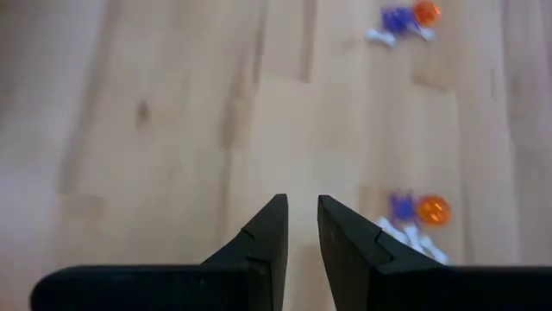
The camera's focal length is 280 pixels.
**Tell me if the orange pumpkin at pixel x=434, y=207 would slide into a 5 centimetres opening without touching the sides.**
yep

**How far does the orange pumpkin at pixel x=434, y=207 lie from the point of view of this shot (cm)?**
21.5 centimetres

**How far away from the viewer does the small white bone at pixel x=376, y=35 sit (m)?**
0.244 metres

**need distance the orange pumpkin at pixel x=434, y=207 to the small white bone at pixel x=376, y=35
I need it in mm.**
152 millimetres

